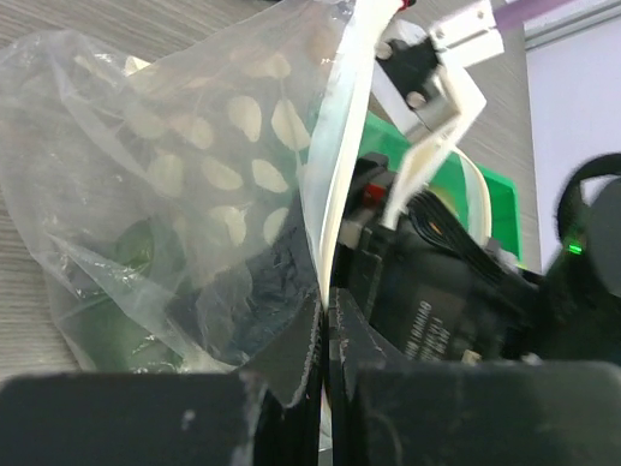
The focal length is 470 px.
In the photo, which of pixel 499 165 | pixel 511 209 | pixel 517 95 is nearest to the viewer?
pixel 511 209

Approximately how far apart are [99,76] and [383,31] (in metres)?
0.206

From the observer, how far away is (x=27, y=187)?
0.264 m

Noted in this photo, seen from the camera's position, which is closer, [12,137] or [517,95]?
[12,137]

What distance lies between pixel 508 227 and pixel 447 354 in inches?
18.90

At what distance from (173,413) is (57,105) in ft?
0.951

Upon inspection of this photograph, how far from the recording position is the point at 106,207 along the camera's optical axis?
28.4cm

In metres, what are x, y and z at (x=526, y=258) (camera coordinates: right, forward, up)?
(0.365, 0.772, -0.044)

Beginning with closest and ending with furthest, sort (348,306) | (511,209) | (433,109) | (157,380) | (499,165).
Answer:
(157,380) → (348,306) → (433,109) → (511,209) → (499,165)

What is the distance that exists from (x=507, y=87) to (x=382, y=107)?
0.743 m

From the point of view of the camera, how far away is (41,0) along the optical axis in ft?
0.934

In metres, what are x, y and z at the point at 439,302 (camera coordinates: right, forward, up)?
(0.048, 0.172, -0.026)

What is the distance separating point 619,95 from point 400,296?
85.7 cm

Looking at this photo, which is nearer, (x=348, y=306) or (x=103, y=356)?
(x=348, y=306)

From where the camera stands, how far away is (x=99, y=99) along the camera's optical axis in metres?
0.290

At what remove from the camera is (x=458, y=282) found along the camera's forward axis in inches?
6.78

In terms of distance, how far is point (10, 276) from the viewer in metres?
0.255

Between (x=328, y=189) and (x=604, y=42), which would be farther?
(x=604, y=42)

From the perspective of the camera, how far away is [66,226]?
0.894ft

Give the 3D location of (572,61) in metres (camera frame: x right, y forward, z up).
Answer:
(0.505, 0.875, 0.331)

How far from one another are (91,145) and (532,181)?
0.773 m

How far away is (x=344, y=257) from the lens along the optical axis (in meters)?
0.175

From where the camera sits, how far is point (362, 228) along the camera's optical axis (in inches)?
6.42
